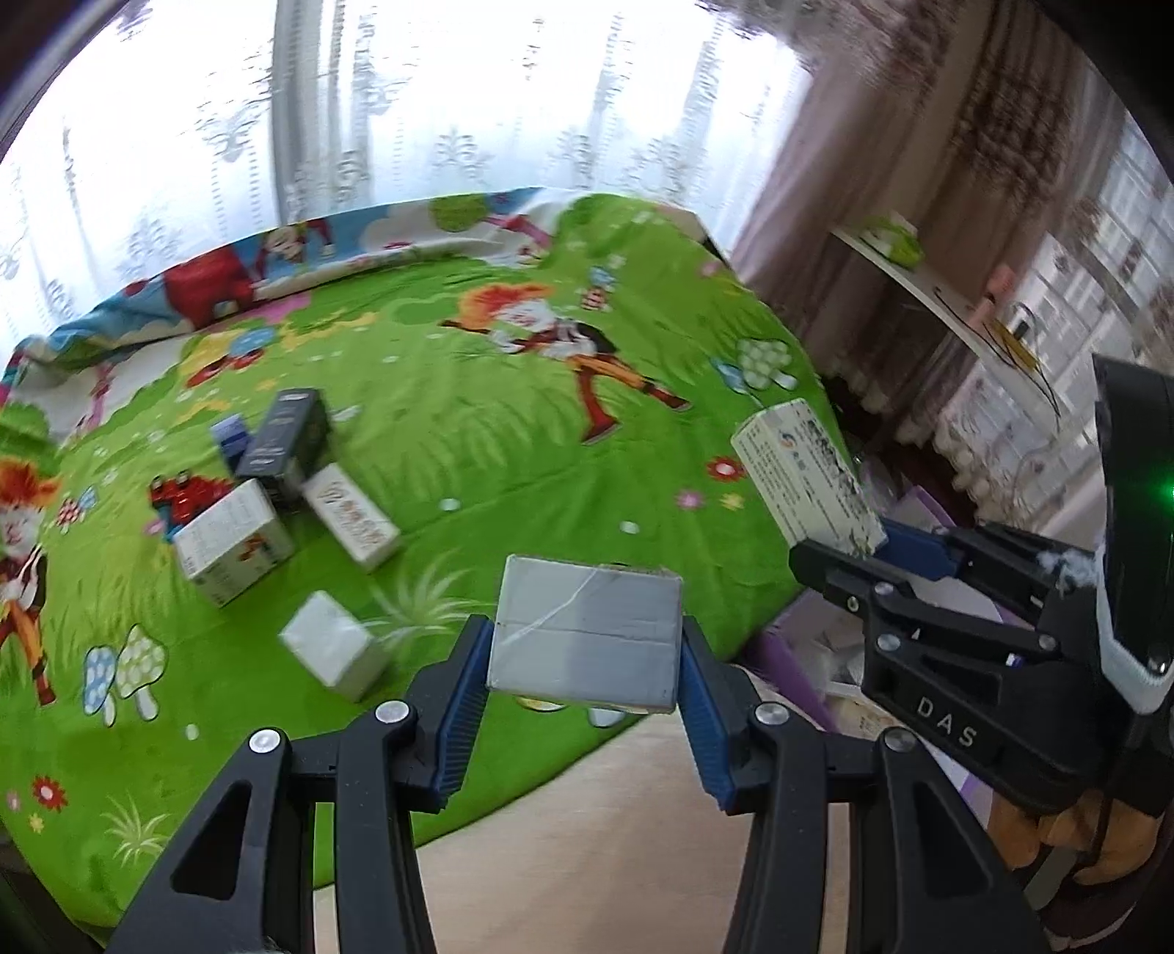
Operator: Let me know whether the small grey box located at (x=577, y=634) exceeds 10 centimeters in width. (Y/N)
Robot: N.
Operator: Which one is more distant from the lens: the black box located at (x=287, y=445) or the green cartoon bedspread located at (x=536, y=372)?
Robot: The green cartoon bedspread.
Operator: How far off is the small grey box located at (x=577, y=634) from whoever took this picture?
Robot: About 9.9 centimeters.
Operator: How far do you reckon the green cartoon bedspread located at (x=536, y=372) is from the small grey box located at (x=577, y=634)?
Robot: About 32.0 centimeters.
